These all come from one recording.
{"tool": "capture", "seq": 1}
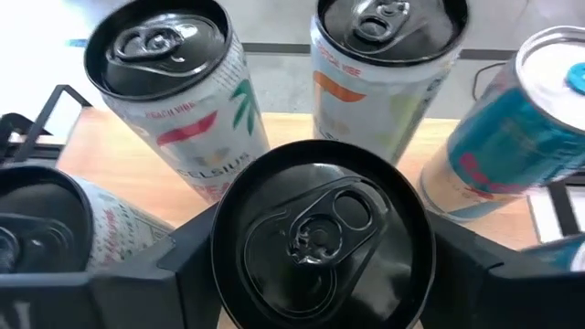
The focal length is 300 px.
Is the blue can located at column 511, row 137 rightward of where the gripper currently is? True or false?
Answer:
True
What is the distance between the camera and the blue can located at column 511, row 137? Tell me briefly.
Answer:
About 124 mm.
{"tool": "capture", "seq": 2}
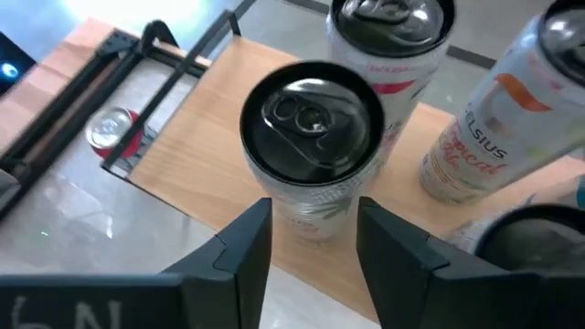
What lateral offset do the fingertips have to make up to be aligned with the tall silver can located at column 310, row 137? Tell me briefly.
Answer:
3 mm left, more or less.
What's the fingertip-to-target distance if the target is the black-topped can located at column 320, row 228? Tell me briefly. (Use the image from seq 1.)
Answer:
29 mm away.
